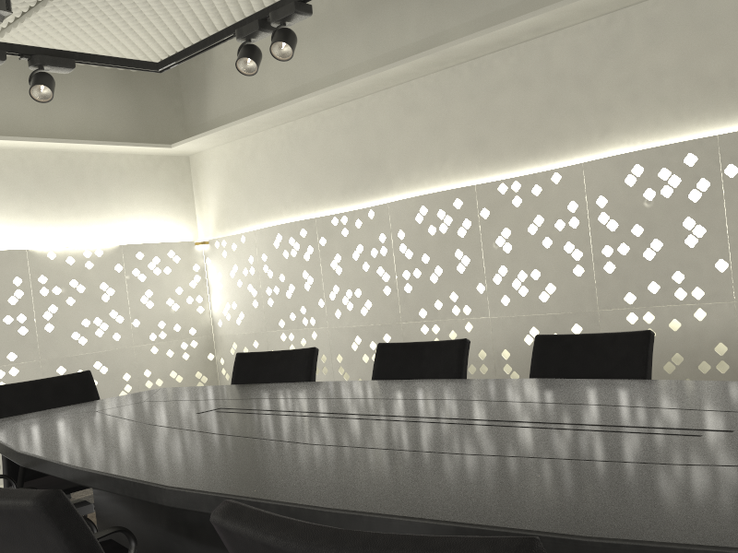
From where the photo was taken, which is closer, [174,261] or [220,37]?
[220,37]

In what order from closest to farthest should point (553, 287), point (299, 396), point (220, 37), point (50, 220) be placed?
point (299, 396) → point (220, 37) → point (553, 287) → point (50, 220)

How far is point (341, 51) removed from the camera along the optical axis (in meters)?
4.67

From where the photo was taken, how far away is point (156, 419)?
2434 millimetres

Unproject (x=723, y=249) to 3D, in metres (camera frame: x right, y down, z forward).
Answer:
(1.38, -0.11, 3.14)

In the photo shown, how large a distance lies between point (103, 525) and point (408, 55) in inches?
109

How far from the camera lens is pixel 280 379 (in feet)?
11.1

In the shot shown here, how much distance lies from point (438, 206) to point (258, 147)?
63.8 inches

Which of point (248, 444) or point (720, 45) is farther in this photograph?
point (720, 45)

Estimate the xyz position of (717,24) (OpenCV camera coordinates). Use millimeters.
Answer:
(1359, -985, 3173)

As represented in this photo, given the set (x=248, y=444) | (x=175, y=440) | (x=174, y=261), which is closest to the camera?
(x=248, y=444)

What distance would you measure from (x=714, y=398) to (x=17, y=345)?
4.10 m

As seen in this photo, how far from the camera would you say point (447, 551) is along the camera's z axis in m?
0.70

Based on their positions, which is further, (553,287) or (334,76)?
(334,76)

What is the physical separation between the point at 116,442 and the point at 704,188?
2.43 metres

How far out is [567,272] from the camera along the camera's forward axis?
143 inches

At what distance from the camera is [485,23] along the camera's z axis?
13.0 feet

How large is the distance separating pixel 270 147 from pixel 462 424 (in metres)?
3.66

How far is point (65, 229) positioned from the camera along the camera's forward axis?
5.16 metres

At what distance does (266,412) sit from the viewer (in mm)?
2329

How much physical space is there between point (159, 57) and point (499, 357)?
111 inches

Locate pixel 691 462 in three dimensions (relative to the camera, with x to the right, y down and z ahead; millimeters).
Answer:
(496, 286, 1234)

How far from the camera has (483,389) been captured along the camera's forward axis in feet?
7.45
